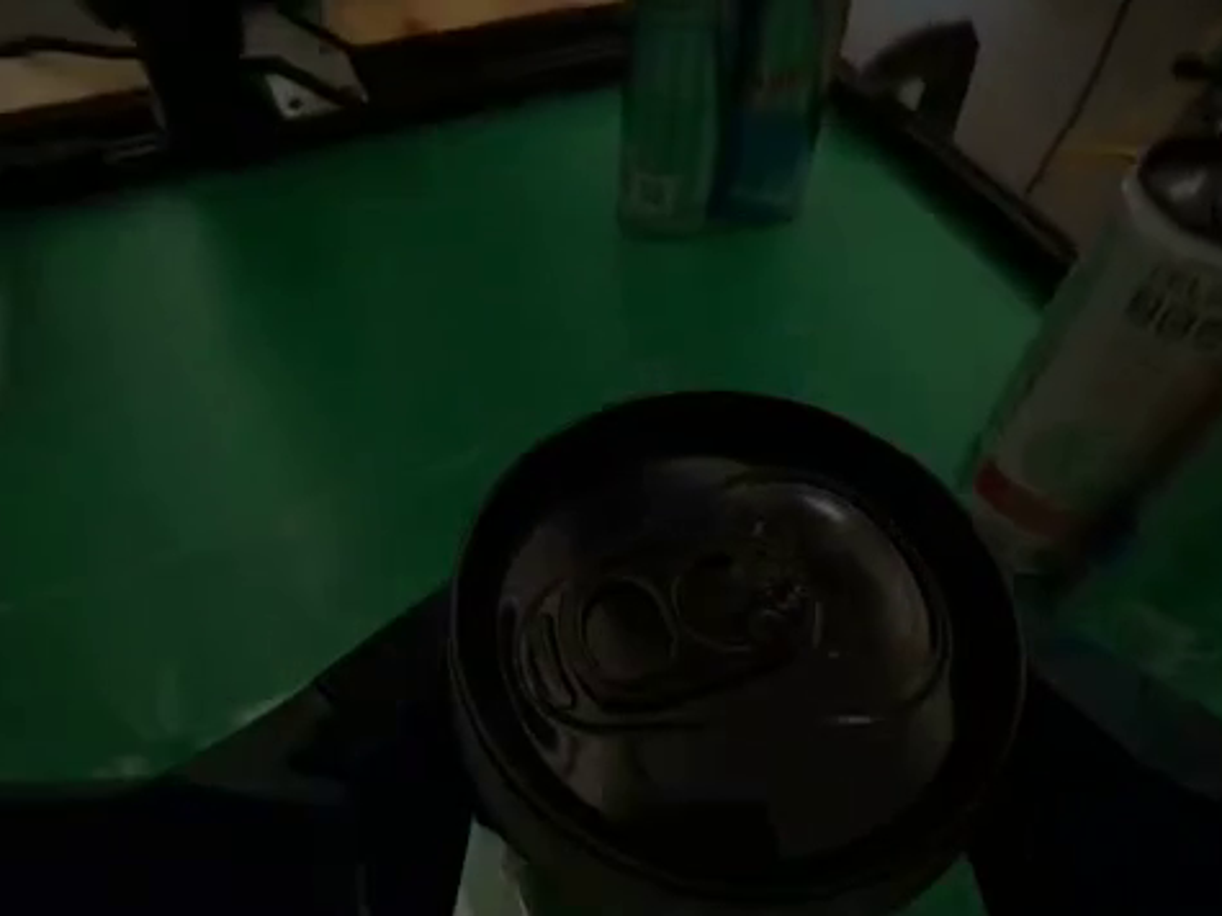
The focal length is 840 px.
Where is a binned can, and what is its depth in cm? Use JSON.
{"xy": [1215, 256], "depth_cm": 20.9}
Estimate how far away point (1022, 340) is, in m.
0.409
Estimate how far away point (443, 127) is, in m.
0.514
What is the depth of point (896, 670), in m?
0.080
